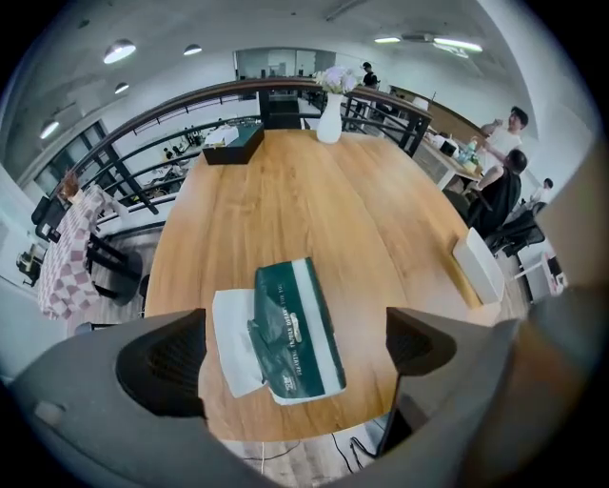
Seen from the camera, the dark green packet at pixel column 297, row 328 lies at a depth of 5.5 in.
Between the white sheet at pixel column 228, row 334 and pixel column 293, row 156, the more distant from the lens is pixel column 293, row 156.
The straight-line distance between the white sheet at pixel column 228, row 334 and pixel column 293, row 156 is 20.7 in.
Pixel column 227, row 352 has a depth from the camera of 6.2 in.
The dark green packet at pixel column 297, row 328 and pixel column 355, row 276 are 6.5 in apart.
Pixel column 404, row 217 is farther from the camera than pixel column 355, row 276 by 3.6 in.
As the crow flies, pixel column 404, row 217 to pixel column 227, row 352 is 19.4 in.
Weighing pixel column 307, row 367 against pixel column 201, row 221 for camera distance, the nearer is pixel column 307, row 367.
